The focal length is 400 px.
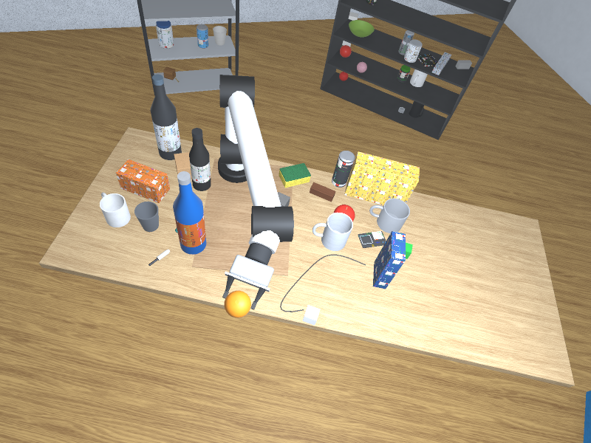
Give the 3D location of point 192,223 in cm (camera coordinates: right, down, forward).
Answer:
(-27.0, 0.5, 105.9)

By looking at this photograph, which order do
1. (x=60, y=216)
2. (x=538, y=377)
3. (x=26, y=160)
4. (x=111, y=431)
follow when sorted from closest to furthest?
(x=538, y=377)
(x=111, y=431)
(x=60, y=216)
(x=26, y=160)

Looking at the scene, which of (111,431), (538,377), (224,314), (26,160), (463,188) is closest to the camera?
(538,377)

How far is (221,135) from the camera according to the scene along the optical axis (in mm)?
1284

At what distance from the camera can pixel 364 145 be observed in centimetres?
255.2

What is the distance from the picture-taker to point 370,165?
1.277m

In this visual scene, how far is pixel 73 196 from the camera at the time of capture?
205.4 centimetres

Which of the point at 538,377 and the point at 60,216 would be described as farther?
the point at 60,216

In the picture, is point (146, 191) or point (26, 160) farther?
point (26, 160)

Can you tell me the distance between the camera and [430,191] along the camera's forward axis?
2.393m

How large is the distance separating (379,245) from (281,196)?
13.78 inches

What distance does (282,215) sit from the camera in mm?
1021

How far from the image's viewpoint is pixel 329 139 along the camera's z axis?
254.2 centimetres

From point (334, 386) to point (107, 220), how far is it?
3.623 ft

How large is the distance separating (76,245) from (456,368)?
159.1 centimetres

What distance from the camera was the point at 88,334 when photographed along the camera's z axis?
1670mm

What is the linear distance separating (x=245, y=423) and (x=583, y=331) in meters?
1.672

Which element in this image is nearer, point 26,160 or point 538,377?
point 538,377

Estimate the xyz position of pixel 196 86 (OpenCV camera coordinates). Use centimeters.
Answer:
(-64.8, -88.6, 265.5)

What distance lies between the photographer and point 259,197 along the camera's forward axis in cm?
105.3

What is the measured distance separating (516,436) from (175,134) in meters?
1.771

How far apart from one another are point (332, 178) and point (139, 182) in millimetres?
626

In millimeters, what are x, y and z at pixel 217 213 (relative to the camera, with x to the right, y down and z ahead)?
(-246, -25, 1278)
